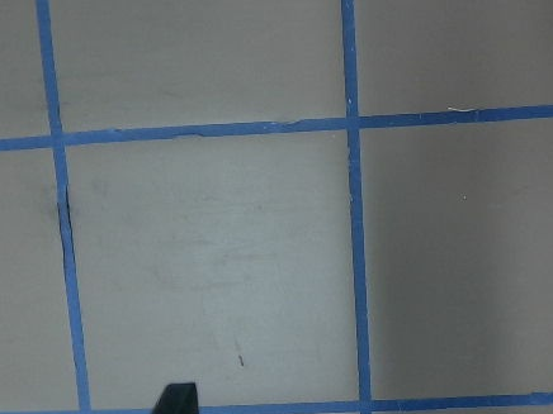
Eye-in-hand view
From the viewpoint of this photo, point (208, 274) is 19.6 in away.
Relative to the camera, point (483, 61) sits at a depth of 17.4 in.
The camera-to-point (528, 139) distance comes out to 17.6 in.
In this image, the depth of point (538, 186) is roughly 17.8 in.
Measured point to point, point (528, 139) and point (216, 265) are 10.7 in apart.
